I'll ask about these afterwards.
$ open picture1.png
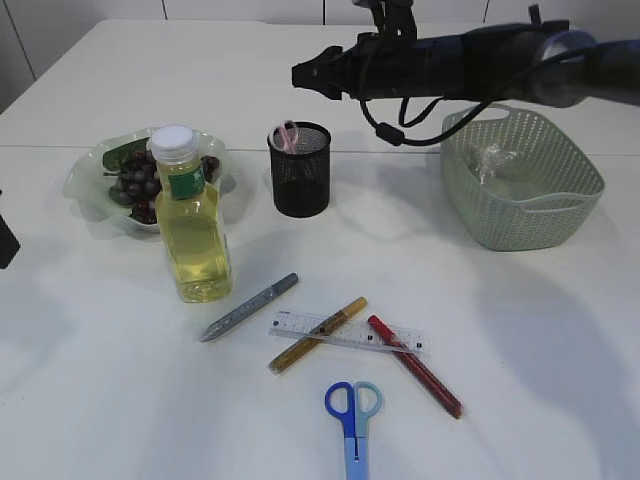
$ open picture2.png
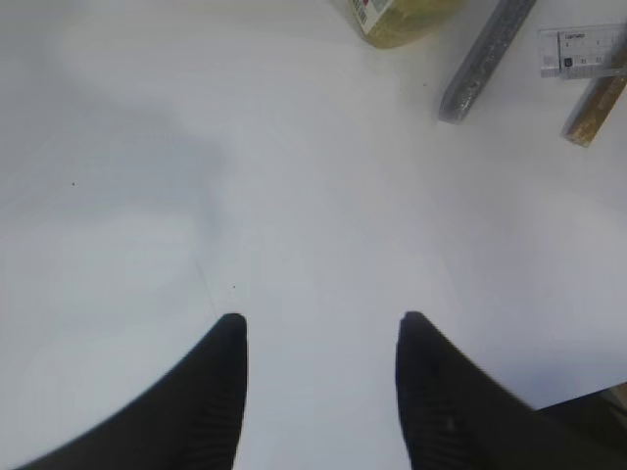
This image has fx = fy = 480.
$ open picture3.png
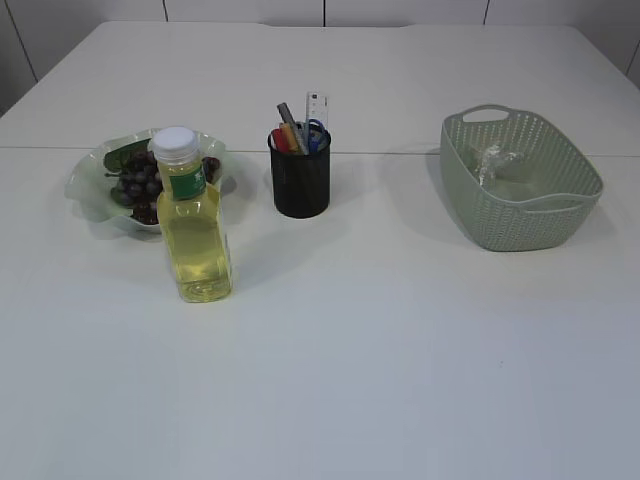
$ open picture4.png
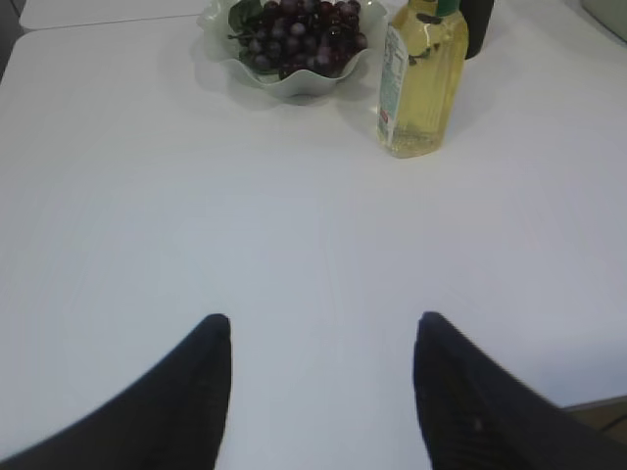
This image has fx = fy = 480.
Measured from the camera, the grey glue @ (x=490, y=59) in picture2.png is 300mm away.
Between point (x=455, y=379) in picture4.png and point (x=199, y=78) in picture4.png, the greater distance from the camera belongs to point (x=199, y=78) in picture4.png.
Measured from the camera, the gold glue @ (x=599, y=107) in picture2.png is 310mm away.
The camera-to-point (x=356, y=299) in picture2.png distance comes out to 310mm.
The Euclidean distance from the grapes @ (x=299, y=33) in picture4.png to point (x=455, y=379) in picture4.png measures 542mm.
